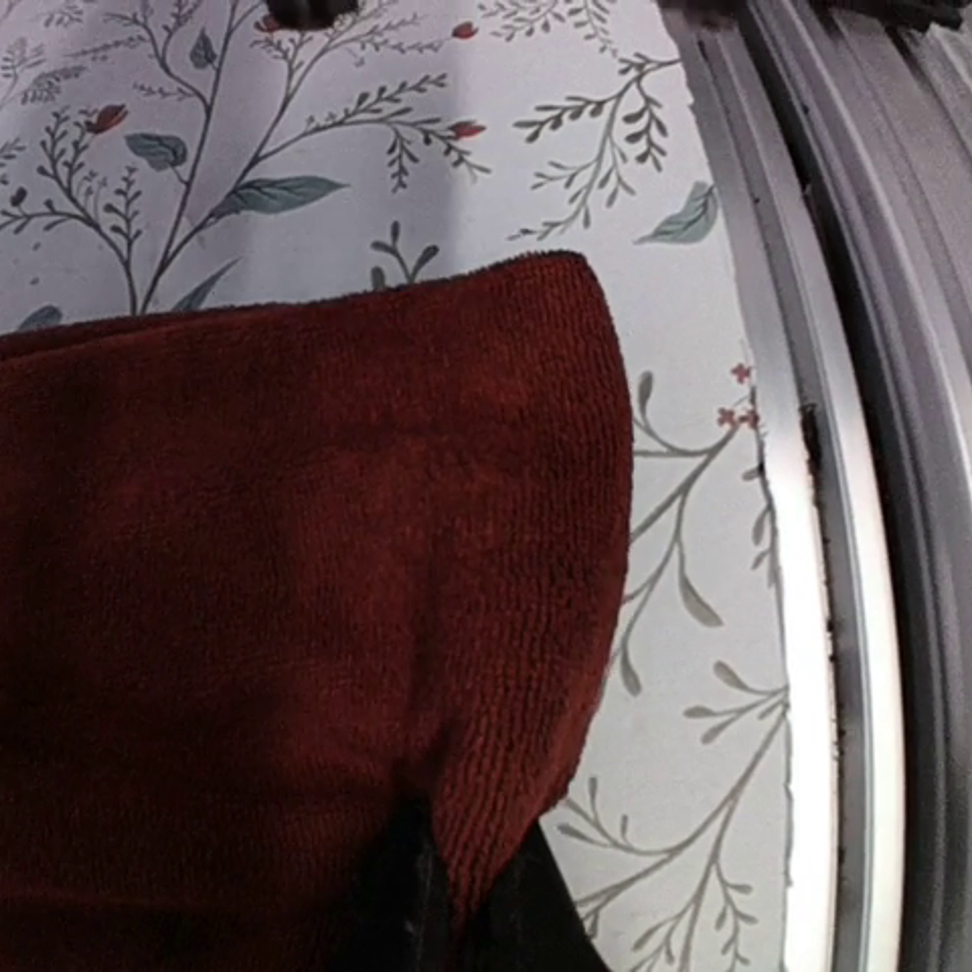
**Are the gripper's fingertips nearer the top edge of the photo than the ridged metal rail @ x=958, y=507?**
No.

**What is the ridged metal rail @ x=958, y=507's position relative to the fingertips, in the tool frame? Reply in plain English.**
To get to the ridged metal rail @ x=958, y=507: 10.3 cm to the right, 3.0 cm up and 4.3 cm forward.

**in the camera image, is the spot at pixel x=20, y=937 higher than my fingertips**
No.

